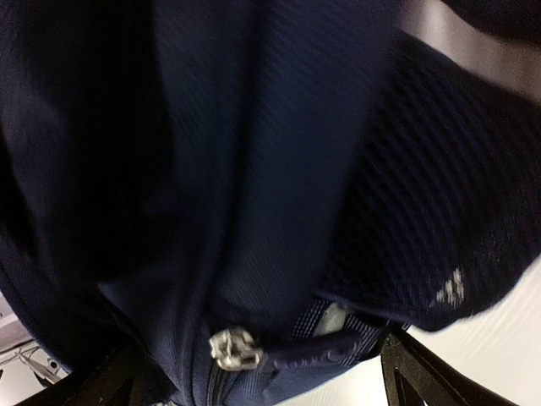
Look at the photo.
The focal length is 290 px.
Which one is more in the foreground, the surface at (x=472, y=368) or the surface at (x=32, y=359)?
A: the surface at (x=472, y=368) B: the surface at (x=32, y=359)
A
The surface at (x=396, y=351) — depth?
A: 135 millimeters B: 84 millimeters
B
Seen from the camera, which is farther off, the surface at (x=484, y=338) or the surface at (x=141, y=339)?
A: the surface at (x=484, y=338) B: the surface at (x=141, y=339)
A
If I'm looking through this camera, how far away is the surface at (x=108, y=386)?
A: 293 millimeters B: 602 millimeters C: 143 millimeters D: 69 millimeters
D
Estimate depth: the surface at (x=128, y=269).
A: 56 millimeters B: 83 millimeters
B
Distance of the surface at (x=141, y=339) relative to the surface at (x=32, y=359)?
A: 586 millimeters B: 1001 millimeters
B
